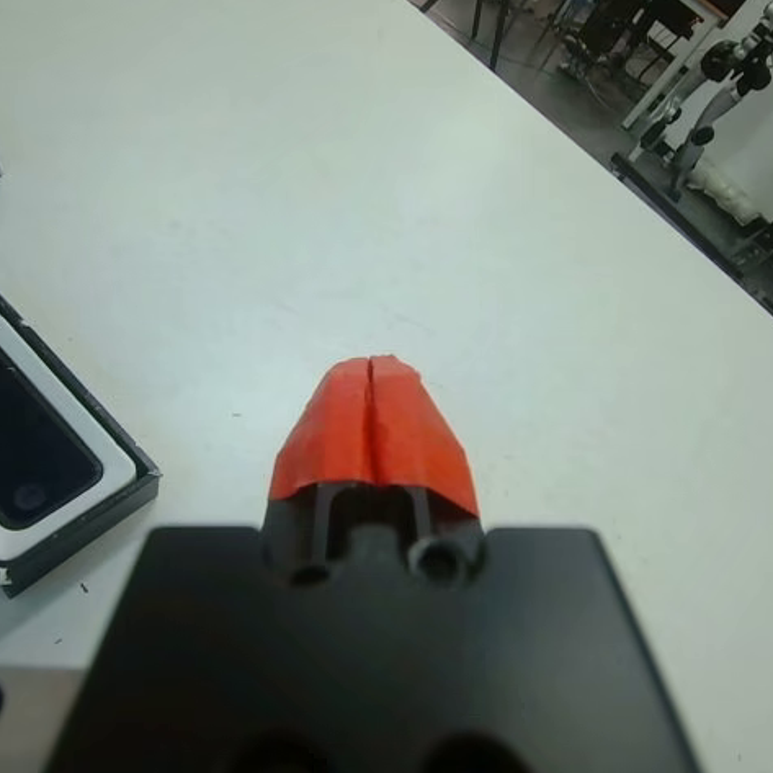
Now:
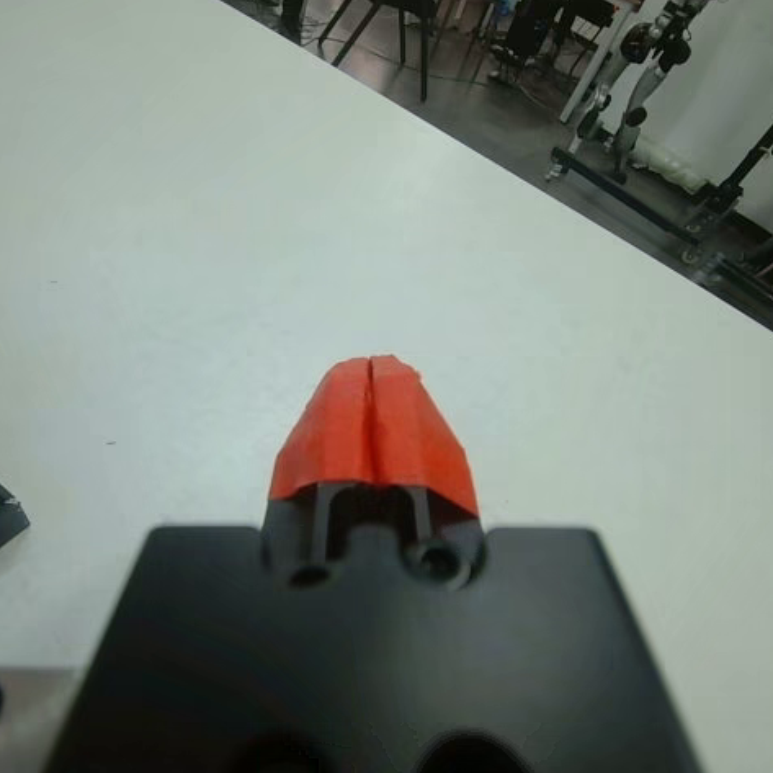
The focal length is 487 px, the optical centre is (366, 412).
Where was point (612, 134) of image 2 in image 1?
[672, 150]
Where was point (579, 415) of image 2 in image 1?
[683, 455]
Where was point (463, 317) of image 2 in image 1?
[573, 330]
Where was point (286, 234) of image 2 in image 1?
[402, 210]
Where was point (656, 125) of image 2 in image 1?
[719, 148]
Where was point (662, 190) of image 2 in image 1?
[714, 216]
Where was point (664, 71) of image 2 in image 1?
[740, 94]
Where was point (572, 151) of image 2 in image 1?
[632, 159]
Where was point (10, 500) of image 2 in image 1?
[153, 471]
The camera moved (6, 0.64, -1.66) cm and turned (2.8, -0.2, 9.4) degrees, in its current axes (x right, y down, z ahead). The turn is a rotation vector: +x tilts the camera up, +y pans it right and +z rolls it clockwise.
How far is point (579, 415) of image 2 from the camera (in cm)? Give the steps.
Match in image 1: (683, 455)
Lens distortion: small
Without the rotation = (683, 455) rotated by (-2.8, 0.2, -9.4) degrees = (691, 426)
Shift in x = 691 - 579 = 112 px
Pixels from centre = 691 - 366 = 325 px
Depth = (focal length * move right - pixels from centre * move ahead) / shift = (487 * 6 - 325 * (-1.66)) / 112 = (2922 - (-539.5)) / 112 = 3461.5 / 112 = 30.9 cm
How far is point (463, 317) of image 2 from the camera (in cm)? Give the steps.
Match in image 1: (573, 330)
Lens distortion: small
Without the rotation = (573, 330) rotated by (-2.8, 0.2, -9.4) degrees = (559, 322)
Shift in x = 559 - 463 = 96 px
Pixels from centre = 559 - 366 = 193 px
Depth = (focal length * move right - pixels from centre * move ahead) / shift = (487 * 6 - 193 * (-1.66)) / 96 = (2922 - (-320.38)) / 96 = 3242.38 / 96 = 33.8 cm
